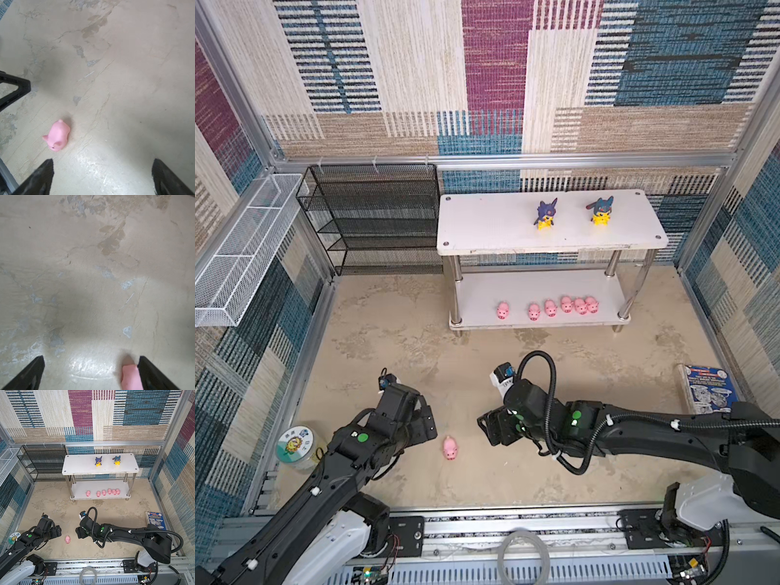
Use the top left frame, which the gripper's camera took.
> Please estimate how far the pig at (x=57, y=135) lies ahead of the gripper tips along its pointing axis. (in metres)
about 0.090 m
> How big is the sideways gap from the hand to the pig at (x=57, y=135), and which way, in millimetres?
left by 69 mm
